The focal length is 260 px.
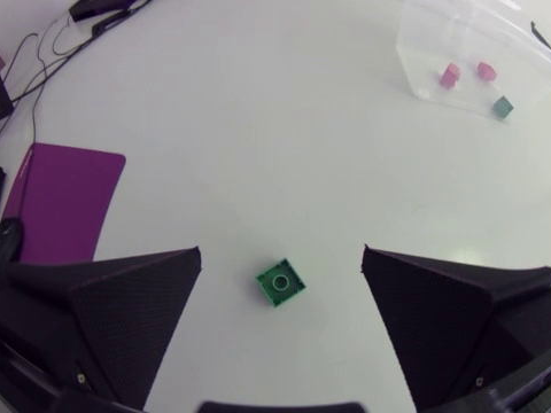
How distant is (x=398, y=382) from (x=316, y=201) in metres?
0.207

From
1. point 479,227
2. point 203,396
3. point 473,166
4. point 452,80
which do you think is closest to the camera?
point 203,396

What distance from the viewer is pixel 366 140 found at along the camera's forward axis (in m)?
0.283

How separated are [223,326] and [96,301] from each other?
0.191m

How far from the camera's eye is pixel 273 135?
285 mm

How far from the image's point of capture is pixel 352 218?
251 mm

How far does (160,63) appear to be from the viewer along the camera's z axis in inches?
13.33

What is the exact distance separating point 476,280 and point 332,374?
0.673 ft

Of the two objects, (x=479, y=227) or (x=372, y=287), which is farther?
(x=479, y=227)

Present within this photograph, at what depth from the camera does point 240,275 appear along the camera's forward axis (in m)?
0.233

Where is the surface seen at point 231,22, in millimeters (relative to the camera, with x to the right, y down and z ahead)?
(-82, -327, 375)

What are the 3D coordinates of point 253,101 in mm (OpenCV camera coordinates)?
(-28, -130, 303)

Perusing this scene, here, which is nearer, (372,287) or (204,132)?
(372,287)

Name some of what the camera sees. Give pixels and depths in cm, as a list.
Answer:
- loose green brick (281, 285): 22.8 cm
- bench (269, 138): 28.4 cm

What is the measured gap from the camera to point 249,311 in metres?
0.222

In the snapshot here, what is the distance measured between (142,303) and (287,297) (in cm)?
17.4

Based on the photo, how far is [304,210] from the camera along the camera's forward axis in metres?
0.254

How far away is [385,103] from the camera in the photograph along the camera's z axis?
304 millimetres
